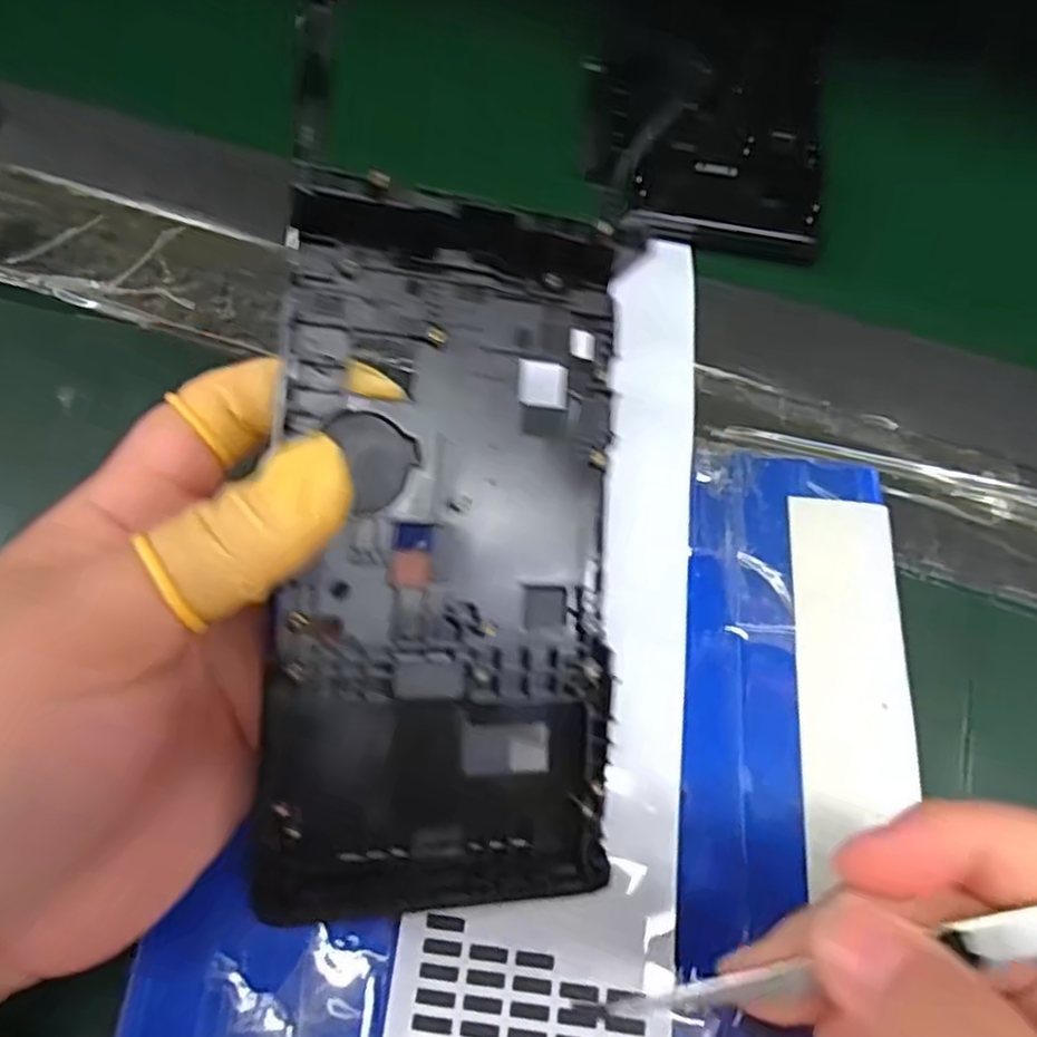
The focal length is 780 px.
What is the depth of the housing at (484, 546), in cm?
17.1
